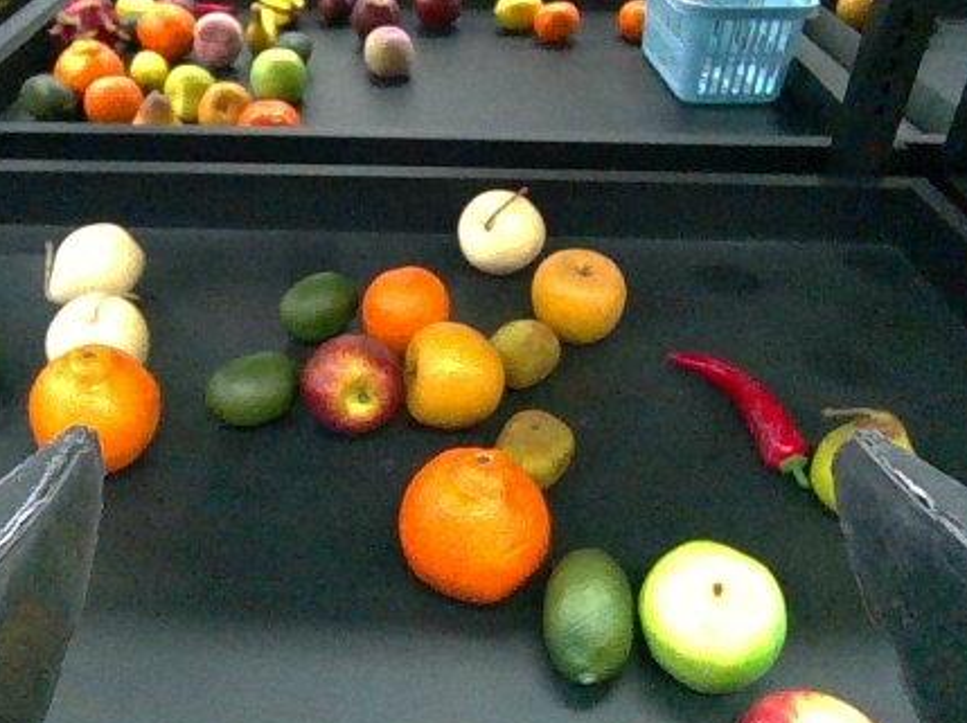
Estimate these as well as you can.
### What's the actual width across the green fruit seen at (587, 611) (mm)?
56

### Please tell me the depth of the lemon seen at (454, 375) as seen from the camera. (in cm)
70.3

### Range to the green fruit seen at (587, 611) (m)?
0.545

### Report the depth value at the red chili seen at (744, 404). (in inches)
29.0

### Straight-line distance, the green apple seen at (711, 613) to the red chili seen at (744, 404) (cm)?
24.8

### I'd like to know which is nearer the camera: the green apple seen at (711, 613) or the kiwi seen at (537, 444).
green apple

